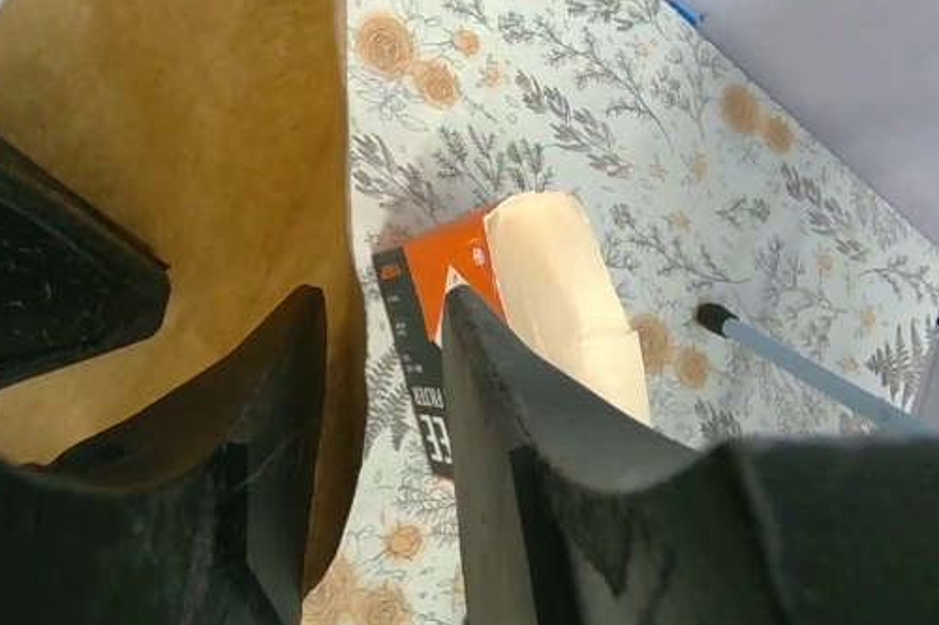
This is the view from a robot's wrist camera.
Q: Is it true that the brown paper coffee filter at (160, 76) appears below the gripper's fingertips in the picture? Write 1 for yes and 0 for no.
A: 0.
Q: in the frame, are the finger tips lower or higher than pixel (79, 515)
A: Higher.
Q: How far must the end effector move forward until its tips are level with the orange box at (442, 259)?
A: 15.5 centimetres.
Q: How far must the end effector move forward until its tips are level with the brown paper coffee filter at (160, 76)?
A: 0.7 centimetres.
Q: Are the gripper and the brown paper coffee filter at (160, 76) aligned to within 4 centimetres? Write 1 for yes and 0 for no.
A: 0
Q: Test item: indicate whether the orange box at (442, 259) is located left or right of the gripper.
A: Right.
